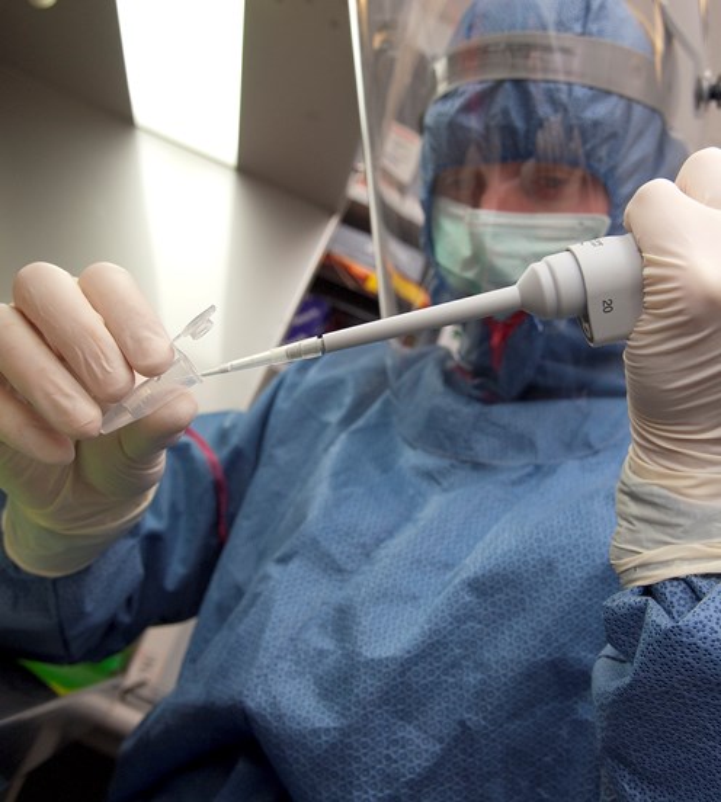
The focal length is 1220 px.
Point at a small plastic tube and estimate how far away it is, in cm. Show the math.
Position in the image: (160, 384)
Edge pixels: (108, 433), (214, 307)
Size in pixels = √((214 − 108)² + (433 − 307)²) = 165 px
Actual size ≈ 5.5 cm
Depth = focal length × actual size ÷ size in pixels = 1220 × 5.5 ÷ 165 = 40.7 cm
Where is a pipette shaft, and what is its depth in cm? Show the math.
Position in the image: (537, 291)
Edge pixels: (201, 374), (637, 278)
Size in pixels = √((637 − 201)² + (374 − 278)²) = 446 px
Actual size ≈ 13.5 cm
Depth = focal length × actual size ÷ size in pixels = 1220 × 13.5 ÷ 446 = 36.9 cm
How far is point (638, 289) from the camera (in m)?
0.376
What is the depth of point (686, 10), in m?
0.534
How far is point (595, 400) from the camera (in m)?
0.527
